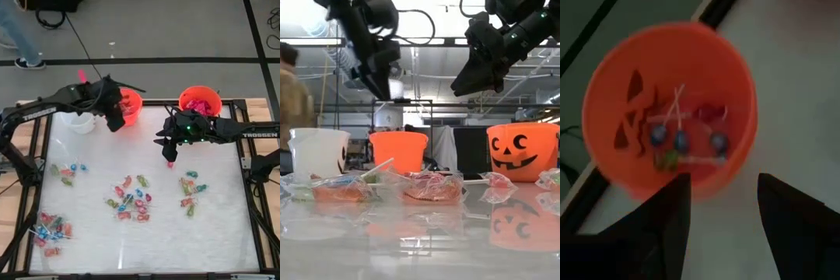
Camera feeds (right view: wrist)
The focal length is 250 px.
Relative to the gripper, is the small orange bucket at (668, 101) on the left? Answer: Yep
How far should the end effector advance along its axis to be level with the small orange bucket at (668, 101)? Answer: 20.8cm
